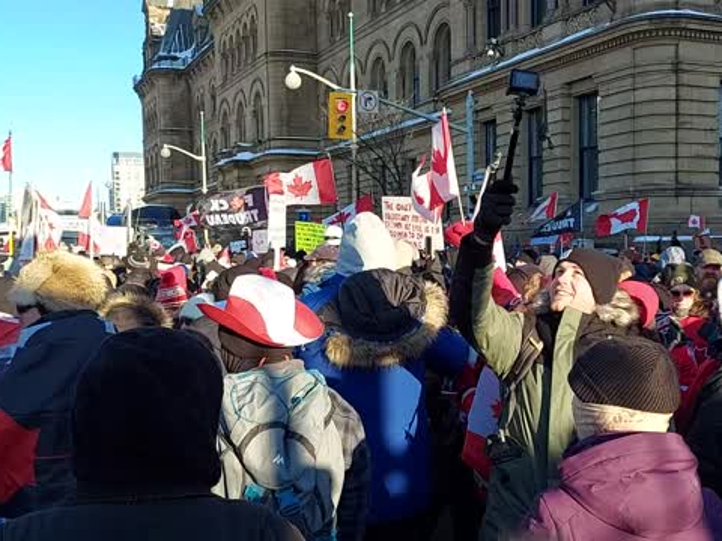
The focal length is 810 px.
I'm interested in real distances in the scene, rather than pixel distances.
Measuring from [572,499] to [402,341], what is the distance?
70.6 inches

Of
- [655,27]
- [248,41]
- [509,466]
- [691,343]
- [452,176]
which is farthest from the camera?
[248,41]

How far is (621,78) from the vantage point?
23.0 m

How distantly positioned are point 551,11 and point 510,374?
81.4 ft

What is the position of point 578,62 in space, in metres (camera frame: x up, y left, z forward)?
(6.41, -6.69, 24.61)

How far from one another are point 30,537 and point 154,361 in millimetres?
397

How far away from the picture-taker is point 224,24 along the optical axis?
61.8 metres

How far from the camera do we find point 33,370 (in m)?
3.14

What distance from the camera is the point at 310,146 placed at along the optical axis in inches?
2033

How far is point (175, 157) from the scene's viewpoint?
7995 centimetres

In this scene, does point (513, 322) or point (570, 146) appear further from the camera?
point (570, 146)

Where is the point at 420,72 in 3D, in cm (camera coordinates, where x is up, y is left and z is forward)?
(897, -270, 3652)

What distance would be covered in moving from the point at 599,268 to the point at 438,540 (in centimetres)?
191

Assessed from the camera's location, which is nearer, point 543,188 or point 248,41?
point 543,188

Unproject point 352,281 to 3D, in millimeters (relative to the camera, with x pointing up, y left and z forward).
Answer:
(-54, 39, 3883)

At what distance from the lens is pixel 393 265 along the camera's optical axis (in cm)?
506

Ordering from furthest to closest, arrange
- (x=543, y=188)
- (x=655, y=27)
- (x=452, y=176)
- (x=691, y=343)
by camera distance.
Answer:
(x=543, y=188)
(x=655, y=27)
(x=452, y=176)
(x=691, y=343)

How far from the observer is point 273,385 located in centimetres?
296

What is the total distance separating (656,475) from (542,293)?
5.68 feet

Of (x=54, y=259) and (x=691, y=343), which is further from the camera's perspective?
(x=691, y=343)

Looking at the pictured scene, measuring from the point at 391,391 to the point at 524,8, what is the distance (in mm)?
25900

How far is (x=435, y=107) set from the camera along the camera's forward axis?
114ft

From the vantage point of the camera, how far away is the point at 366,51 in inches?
1641
